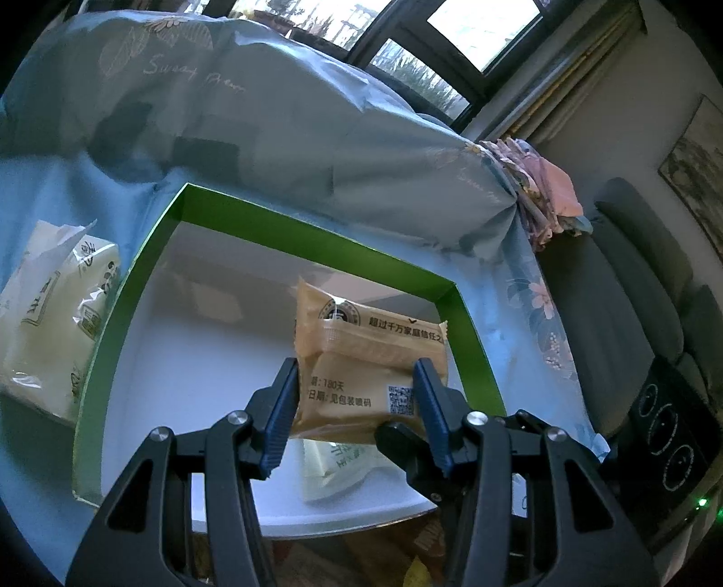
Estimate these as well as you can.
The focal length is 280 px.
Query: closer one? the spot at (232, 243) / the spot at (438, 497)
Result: The spot at (438, 497).
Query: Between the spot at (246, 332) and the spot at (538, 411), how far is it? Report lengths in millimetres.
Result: Around 449 mm.
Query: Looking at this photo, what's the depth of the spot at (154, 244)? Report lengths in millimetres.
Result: Around 129 mm.
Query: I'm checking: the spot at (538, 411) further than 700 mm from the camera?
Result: No.
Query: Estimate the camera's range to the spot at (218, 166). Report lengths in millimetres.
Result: Around 295 mm.
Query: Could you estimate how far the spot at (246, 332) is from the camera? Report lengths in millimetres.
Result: Around 196 mm.
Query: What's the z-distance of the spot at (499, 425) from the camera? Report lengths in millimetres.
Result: Around 71 mm.
